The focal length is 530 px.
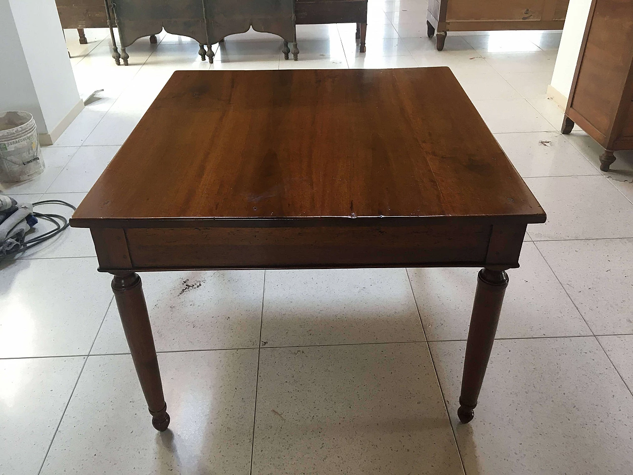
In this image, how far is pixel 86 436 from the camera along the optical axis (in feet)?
4.39

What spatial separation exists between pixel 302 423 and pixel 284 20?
134 inches

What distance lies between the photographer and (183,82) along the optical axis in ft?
5.32

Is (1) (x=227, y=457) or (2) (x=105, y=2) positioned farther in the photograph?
(2) (x=105, y=2)

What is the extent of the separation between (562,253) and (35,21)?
8.93ft

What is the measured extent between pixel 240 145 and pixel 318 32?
13.0 ft

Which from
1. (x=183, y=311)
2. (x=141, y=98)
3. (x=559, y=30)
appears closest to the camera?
(x=183, y=311)

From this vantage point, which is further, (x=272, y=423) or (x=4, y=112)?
(x=4, y=112)

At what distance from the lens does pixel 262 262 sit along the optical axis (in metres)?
1.07

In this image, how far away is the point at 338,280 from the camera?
73.2 inches

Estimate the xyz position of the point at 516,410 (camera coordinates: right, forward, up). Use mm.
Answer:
(518, 1382, -449)

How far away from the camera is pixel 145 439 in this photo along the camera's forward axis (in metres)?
1.33

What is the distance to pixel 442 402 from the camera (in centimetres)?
141

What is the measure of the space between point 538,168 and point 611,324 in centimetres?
107

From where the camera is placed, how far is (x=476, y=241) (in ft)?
3.37

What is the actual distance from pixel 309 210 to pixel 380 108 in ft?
1.86

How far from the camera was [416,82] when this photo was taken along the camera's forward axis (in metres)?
1.60

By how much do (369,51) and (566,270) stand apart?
291cm

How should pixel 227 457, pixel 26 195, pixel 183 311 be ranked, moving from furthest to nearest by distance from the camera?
pixel 26 195
pixel 183 311
pixel 227 457

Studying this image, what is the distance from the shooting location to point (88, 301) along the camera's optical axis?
69.8 inches

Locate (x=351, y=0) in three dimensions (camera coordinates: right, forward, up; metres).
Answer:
(0.27, 4.04, 1.80)

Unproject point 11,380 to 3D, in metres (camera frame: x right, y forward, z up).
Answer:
(-0.86, 1.49, -0.40)

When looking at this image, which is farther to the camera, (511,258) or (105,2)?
(105,2)
